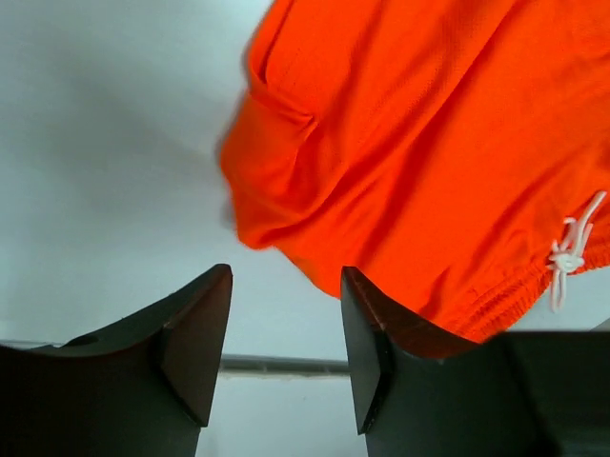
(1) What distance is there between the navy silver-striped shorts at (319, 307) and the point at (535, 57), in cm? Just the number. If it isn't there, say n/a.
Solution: n/a
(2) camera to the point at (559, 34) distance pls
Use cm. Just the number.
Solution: 21.7
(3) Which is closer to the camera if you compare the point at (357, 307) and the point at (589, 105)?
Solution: point at (357, 307)
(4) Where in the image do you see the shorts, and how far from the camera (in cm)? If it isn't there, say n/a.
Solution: (419, 142), 24.1 cm
